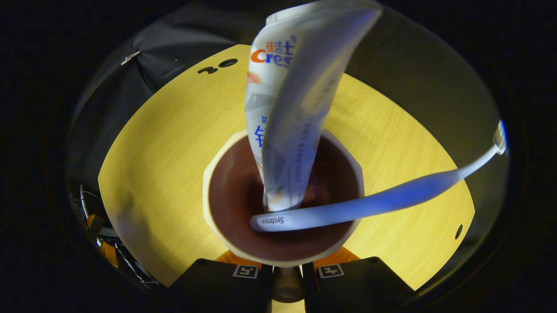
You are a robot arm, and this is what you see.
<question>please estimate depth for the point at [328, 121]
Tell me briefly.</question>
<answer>It's about 216mm away.</answer>
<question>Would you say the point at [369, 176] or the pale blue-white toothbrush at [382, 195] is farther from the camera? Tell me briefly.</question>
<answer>The point at [369, 176], I'd say.</answer>
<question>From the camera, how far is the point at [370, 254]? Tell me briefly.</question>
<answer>Depth: 136mm.</answer>
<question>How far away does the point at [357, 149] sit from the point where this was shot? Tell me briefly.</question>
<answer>The depth is 197mm.</answer>
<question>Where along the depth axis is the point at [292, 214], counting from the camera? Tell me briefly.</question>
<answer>Looks like 65mm.</answer>
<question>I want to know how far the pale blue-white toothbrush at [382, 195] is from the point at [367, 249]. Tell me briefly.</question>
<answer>~190mm</answer>
